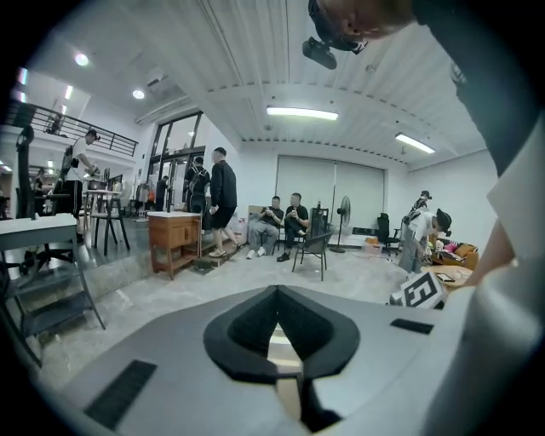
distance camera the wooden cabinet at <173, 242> 123.0 centimetres.
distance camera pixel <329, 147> 332.6 centimetres.
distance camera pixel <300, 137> 308.2 centimetres.
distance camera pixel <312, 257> 261.6 centimetres.
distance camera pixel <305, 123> 242.5 centimetres.
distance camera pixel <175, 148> 402.6 centimetres.
